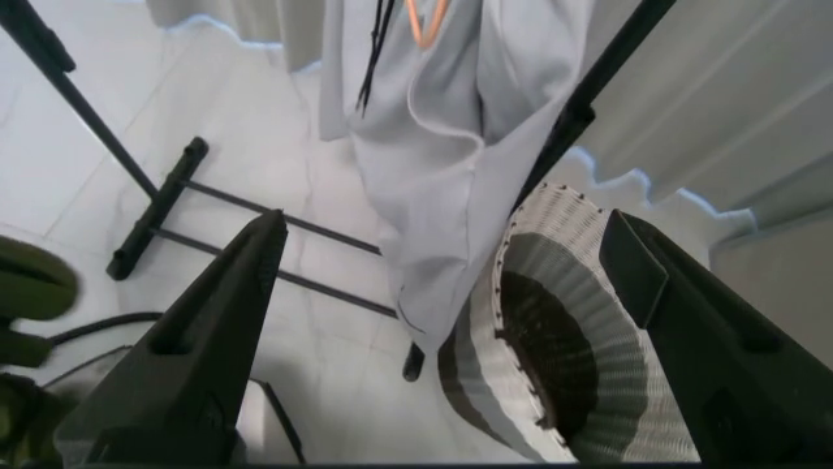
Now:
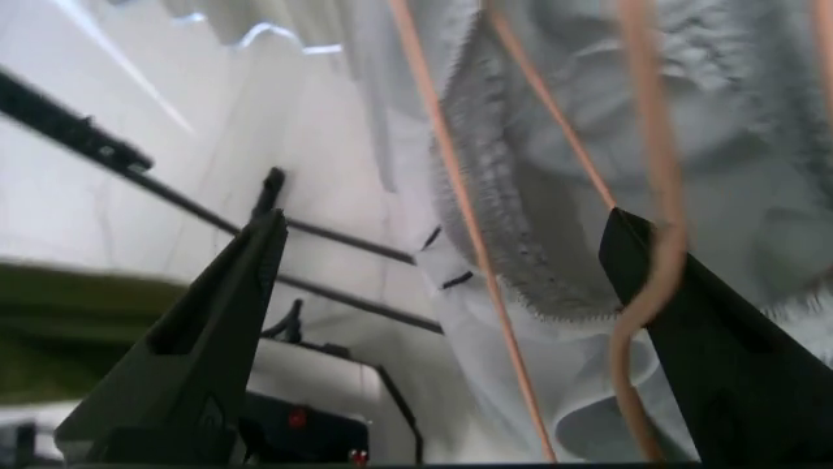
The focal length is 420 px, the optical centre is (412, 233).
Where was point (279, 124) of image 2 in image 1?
[207, 102]
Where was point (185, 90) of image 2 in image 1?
[109, 60]
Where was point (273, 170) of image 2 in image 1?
[197, 139]
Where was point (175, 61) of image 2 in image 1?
[102, 33]
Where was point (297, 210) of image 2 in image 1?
[217, 181]
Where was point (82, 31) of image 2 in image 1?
out of view
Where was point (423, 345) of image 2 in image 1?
[338, 316]
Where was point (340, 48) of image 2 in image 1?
[280, 45]
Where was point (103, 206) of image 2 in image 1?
out of view
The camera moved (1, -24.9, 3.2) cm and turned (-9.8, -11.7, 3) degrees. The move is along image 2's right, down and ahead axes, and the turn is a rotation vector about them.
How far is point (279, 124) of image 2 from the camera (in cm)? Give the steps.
Match in image 1: (207, 102)
Lens distortion: small
Without the rotation = (207, 102) rotated by (9.8, 11.7, -3) degrees = (287, 41)
Disparity in y = 41 − 124 = -83 px
Pixels from centre = 41 − 233 = -192 px
Depth = (focal length × move down − pixels from centre × move ahead) ÷ disparity = (420 × (-24.9) − (-192) × 3.2) ÷ (-83) = (-10458 − (-614.4)) ÷ (-83) = -9843.6 ÷ (-83) = 118.6 cm
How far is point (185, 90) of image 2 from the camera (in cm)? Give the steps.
Match in image 1: (109, 60)
Lens distortion: small
Without the rotation = (109, 60) rotated by (9.8, 11.7, -3) degrees = (197, 10)
Disparity in y = 10 − 90 = -80 px
Pixels from centre = 10 − 233 = -223 px
Depth = (focal length × move down − pixels from centre × move ahead) ÷ disparity = (420 × (-24.9) − (-223) × 3.2) ÷ (-80) = (-10458 − (-713.6)) ÷ (-80) = -9744.4 ÷ (-80) = 121.8 cm
